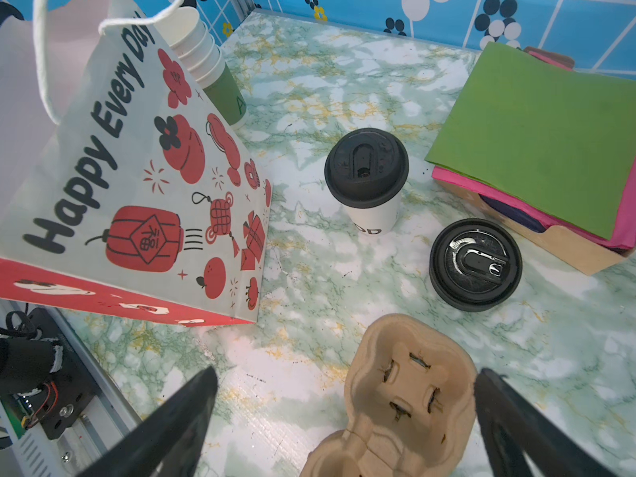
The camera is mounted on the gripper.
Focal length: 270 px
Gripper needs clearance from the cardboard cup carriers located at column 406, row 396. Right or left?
Left.
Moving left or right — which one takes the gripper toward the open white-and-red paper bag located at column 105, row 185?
Left.
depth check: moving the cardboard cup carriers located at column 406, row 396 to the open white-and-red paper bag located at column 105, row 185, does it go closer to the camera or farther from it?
Closer.
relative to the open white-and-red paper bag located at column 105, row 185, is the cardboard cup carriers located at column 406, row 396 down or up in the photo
Down.
